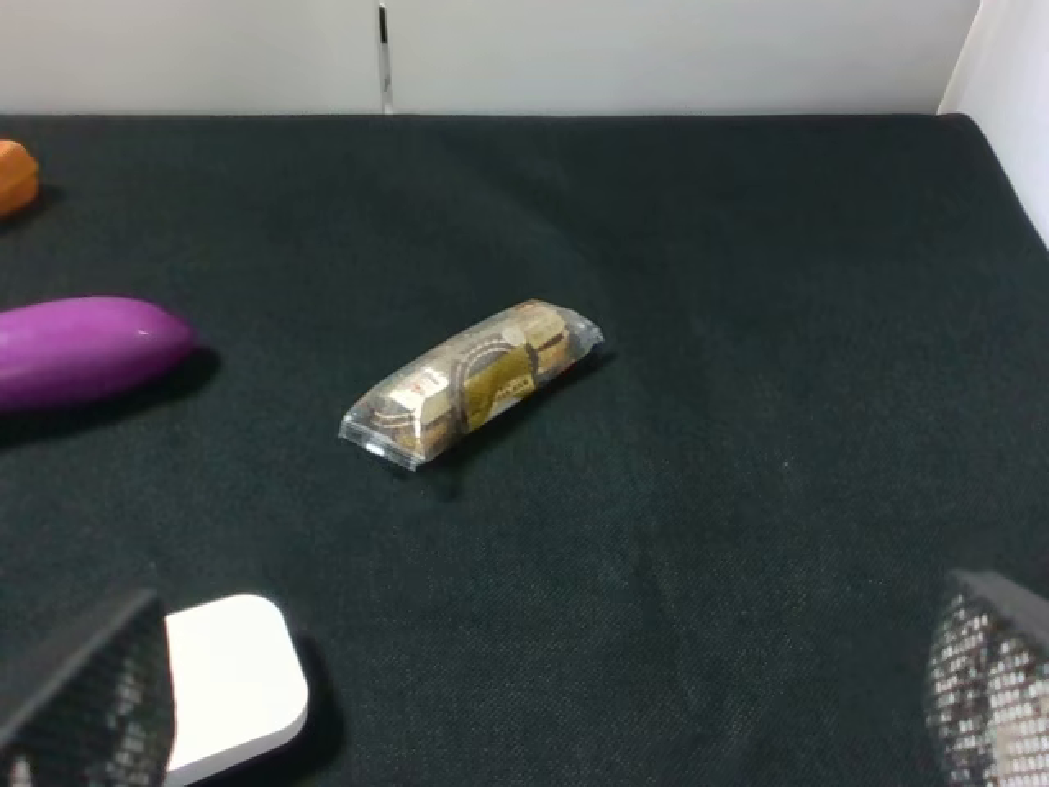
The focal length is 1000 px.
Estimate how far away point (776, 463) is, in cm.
48.3
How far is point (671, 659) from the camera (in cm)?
40.9
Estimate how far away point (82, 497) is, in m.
0.447
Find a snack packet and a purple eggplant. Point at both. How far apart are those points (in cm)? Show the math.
Snack packet: pixel (494, 364), depth ≈ 47.4 cm
Purple eggplant: pixel (74, 351), depth ≈ 46.2 cm
Difference across the image ≈ 19.2 cm
Depth difference = 47.4 - 46.2 = 1.2 cm
Distance = √(difference across the image² + depth difference²) = √(19.2² + 1.2²) = 19.2 cm
